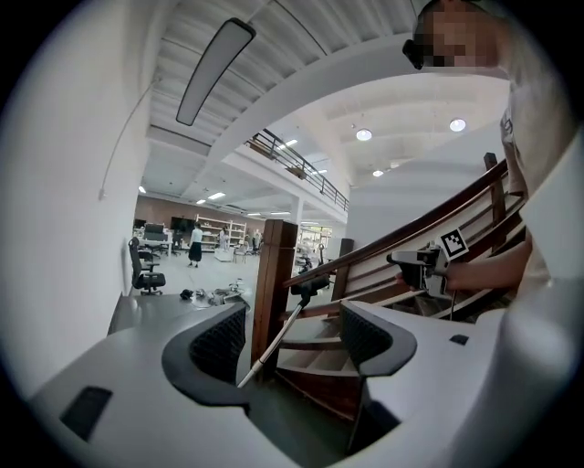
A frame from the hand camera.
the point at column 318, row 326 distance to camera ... 1.77 meters.
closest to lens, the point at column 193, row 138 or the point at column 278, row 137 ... The point at column 193, row 138.
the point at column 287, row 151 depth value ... 3.64 meters.
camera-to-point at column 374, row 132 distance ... 3.37 meters.
